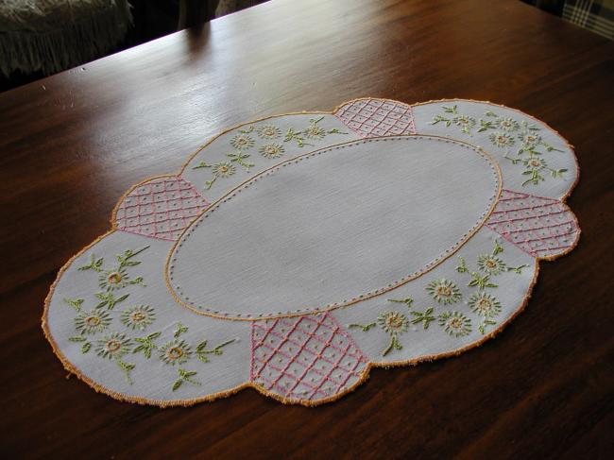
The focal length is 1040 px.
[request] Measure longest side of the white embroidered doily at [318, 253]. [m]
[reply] 0.410
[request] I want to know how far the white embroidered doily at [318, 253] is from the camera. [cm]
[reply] 77.2
